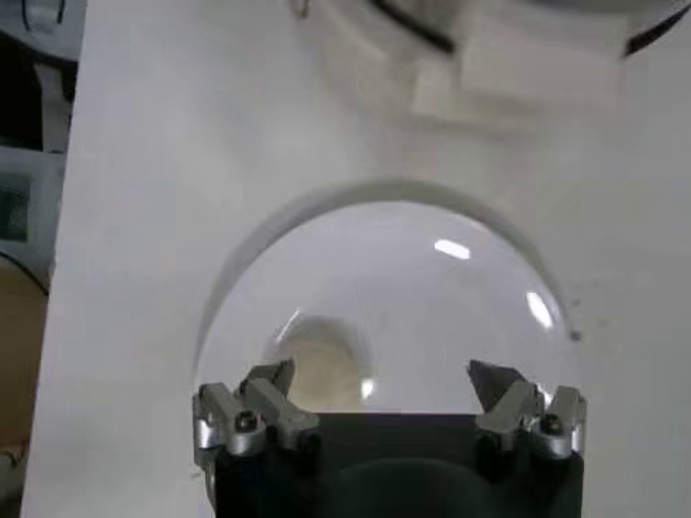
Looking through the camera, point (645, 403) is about forty-two centimetres away.
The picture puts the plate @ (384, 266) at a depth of thirty-eight centimetres.
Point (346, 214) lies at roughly thirty-seven centimetres from the camera.
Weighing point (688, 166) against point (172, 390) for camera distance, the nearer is point (172, 390).
